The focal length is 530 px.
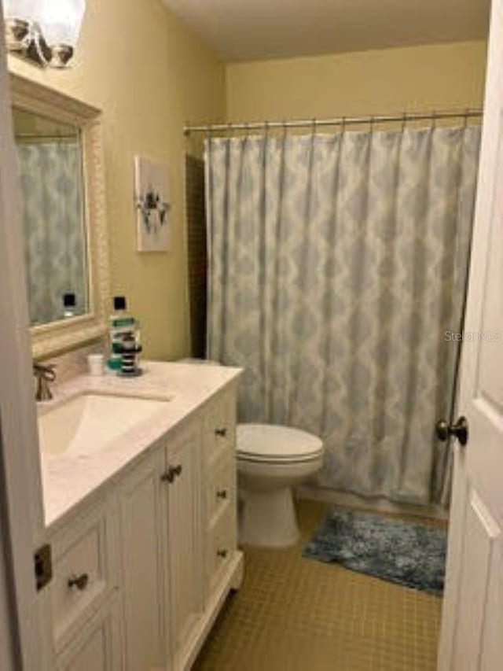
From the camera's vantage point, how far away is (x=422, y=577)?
208 cm

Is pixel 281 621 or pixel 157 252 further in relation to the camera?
pixel 157 252

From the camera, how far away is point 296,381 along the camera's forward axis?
8.69 ft

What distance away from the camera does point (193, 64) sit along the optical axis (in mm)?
2572

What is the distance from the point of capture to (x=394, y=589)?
203 cm

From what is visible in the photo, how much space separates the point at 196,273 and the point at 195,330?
30 cm

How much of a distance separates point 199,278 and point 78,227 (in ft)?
3.37

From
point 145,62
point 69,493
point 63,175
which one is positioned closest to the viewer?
point 69,493

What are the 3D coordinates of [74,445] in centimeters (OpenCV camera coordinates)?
(-51, 32, 151)

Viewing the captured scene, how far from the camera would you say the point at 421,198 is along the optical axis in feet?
7.68

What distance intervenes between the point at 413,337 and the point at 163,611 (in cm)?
162

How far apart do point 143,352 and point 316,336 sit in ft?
2.78

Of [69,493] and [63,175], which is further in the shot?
[63,175]

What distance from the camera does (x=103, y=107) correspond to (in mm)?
1870

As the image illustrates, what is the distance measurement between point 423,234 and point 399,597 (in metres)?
1.50

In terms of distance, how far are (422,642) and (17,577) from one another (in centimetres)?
165

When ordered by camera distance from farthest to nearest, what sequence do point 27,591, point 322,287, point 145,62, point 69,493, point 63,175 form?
point 322,287 > point 145,62 > point 63,175 > point 69,493 > point 27,591

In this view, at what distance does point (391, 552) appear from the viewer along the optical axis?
2.25 m

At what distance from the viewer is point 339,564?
2.17 metres

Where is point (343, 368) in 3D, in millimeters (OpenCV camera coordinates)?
(445, 160, 2555)

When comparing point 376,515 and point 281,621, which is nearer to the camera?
point 281,621

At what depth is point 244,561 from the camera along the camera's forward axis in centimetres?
220

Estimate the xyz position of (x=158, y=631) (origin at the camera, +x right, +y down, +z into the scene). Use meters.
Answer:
(-0.24, 0.75, 1.34)
